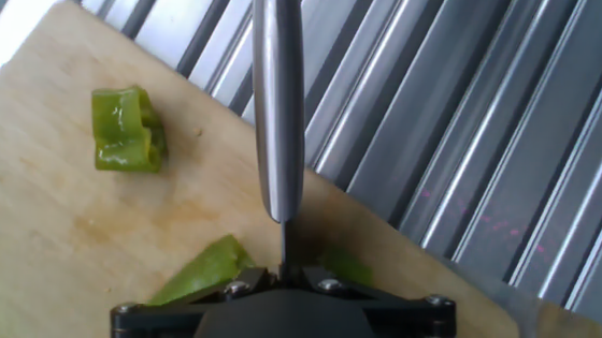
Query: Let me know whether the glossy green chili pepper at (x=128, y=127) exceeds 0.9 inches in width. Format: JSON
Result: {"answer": true}
